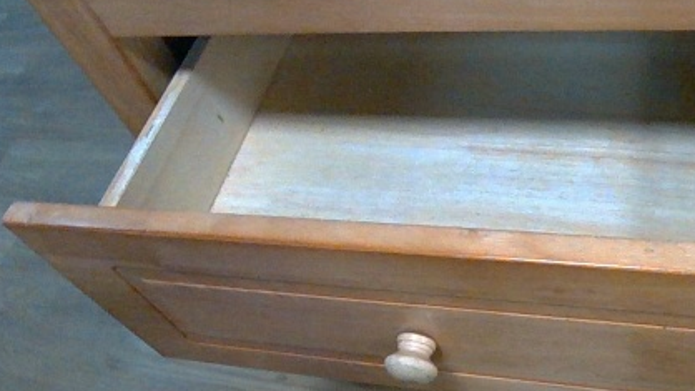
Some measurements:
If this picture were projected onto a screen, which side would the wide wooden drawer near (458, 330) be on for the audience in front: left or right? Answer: right
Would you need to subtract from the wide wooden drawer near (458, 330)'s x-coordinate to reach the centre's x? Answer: yes
